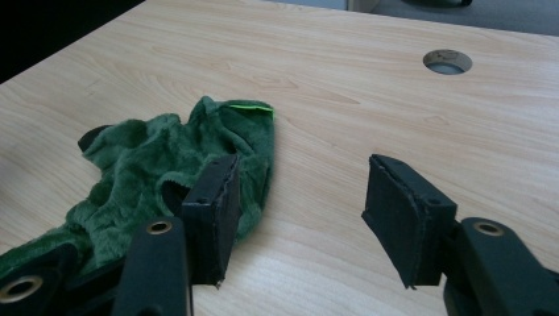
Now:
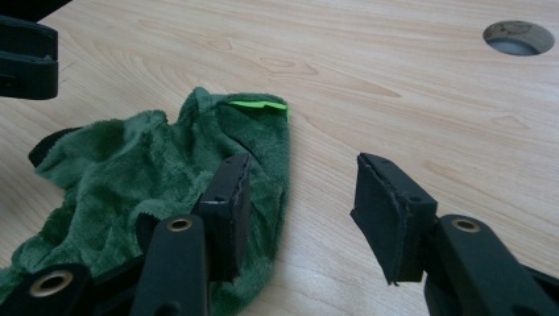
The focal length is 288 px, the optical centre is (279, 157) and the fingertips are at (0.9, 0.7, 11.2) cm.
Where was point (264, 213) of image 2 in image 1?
[255, 177]
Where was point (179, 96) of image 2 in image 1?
[188, 105]
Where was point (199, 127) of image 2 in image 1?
[205, 126]
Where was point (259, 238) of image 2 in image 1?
[251, 192]
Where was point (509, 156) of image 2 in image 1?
[433, 143]
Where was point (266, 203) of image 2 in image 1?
[257, 171]
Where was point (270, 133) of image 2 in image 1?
[260, 127]
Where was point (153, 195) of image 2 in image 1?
[173, 170]
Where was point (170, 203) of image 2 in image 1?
[186, 174]
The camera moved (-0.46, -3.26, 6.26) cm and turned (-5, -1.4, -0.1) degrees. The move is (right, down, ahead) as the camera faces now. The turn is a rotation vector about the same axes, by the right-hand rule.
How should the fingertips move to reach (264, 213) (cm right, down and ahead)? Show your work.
Match in image 1: (255, 177)
Lens distortion: small
Corrected for the turn = (255, 177) rotated by (5, 1.4, 0.1) degrees = (262, 152)
Shift in y = 152 - 213 = -61 px
Pixels from centre = 152 - 157 = -5 px
Depth = (focal length * move down - pixels from centre * move ahead) / shift = (288 * (-3.26) - (-5) * 6.26) / (-61) = (-938.88 - (-31.3)) / (-61) = -907.58 / (-61) = 14.9 cm
Right of the camera = (x - centre x) * depth / focal length = (264 - 279) * 14.9 / 288 = -0.8 cm
Down from the camera = (y - centre y) * depth / focal length = (213 - 157) * 14.9 / 288 = 2.9 cm
Offset = (right, down, depth) - fingertips = (-0.8, 2.9, 14.9) - (0.9, 0.7, 11.2) = (-1.7, 2.2, 3.7) cm
Would the fingertips close on that exact spot? no
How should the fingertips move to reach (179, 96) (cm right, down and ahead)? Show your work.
Match in image 1: (188, 105)
Lens distortion: small
Corrected for the turn = (188, 105) rotated by (5, 1.4, 0.1) degrees = (194, 79)
Shift in y = 79 - 96 = -17 px
Pixels from centre = 79 - 157 = -78 px
Depth = (focal length * move down - pixels from centre * move ahead) / shift = (288 * (-3.26) - (-78) * 6.26) / (-17) = (-938.88 - (-488.28)) / (-17) = -450.6 / (-17) = 26.5 cm
Right of the camera = (x - centre x) * depth / focal length = (179 - 279) * 26.5 / 288 = -9.2 cm
Down from the camera = (y - centre y) * depth / focal length = (96 - 157) * 26.5 / 288 = -5.6 cm
Offset = (right, down, depth) - fingertips = (-9.2, -5.6, 26.5) - (0.9, 0.7, 11.2) = (-10.1, -6.3, 15.3) cm
Would the fingertips close on that exact spot? no
